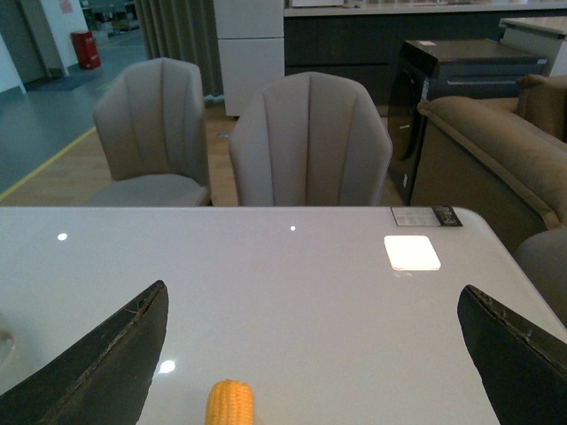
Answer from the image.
1. Of the spot at pixel x=243, y=369 and the small card near x=425, y=216, is the latter farther from the camera?
Yep
2. Of the spot at pixel x=278, y=362 and the spot at pixel x=110, y=385, is the latter farther from the camera?
Nope
3. Of the spot at pixel x=478, y=259 and the spot at pixel x=345, y=374, is the latter farther from the camera?
Nope
